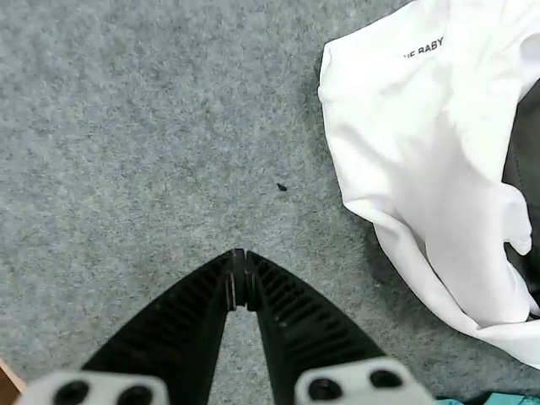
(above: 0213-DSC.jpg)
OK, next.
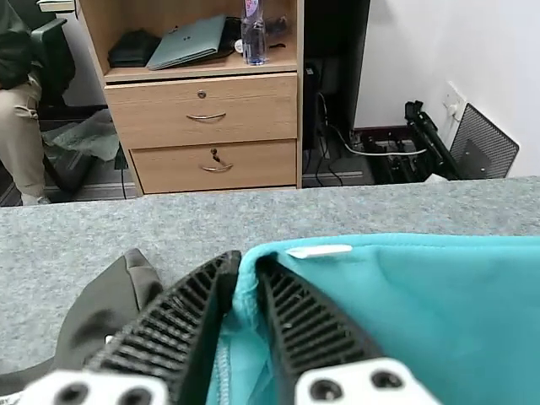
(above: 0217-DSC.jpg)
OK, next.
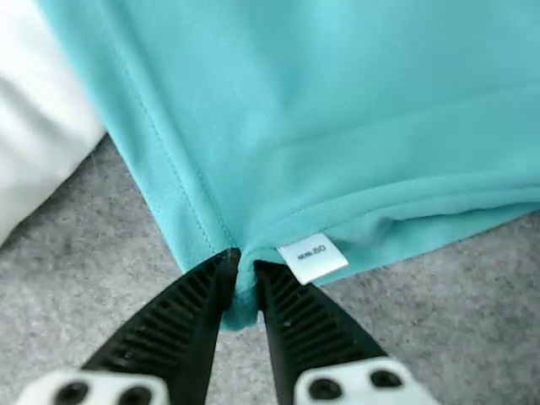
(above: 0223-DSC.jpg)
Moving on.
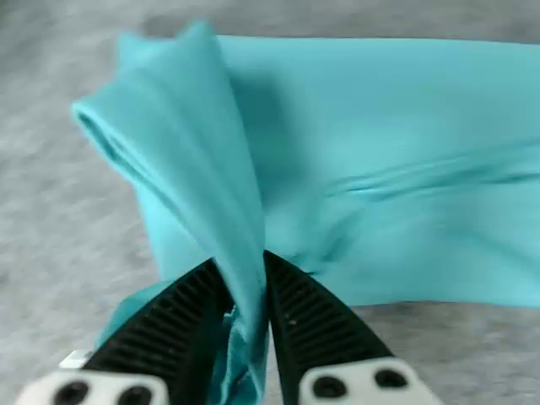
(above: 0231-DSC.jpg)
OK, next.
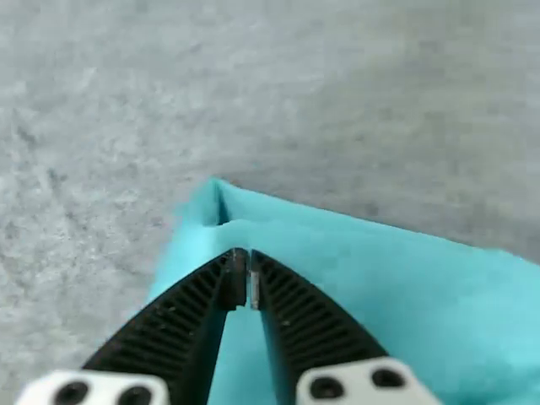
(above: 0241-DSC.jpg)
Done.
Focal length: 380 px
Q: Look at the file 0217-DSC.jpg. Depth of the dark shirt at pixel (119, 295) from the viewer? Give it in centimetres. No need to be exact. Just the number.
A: 33
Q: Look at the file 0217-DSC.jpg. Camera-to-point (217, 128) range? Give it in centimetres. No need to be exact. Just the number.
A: 107
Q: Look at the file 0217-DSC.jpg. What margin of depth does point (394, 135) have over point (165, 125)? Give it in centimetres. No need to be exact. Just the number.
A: 48
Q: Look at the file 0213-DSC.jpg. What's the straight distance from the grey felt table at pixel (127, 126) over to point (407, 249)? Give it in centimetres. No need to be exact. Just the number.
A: 16
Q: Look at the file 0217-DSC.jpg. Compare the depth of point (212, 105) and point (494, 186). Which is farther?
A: point (212, 105)
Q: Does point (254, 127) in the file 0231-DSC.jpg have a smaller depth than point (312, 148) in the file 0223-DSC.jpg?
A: No.
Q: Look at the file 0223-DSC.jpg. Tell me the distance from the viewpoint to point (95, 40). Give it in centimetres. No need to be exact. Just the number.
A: 14
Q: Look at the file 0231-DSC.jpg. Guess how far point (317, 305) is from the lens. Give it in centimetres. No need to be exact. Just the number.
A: 10
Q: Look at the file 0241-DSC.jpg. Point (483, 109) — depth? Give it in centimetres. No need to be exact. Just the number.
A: 16
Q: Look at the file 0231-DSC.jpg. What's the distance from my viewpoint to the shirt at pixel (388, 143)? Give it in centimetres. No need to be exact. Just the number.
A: 17
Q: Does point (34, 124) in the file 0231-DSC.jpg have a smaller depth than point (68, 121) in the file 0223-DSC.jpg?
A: No.
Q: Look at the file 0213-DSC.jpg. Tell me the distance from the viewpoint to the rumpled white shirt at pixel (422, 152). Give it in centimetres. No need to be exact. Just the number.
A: 18
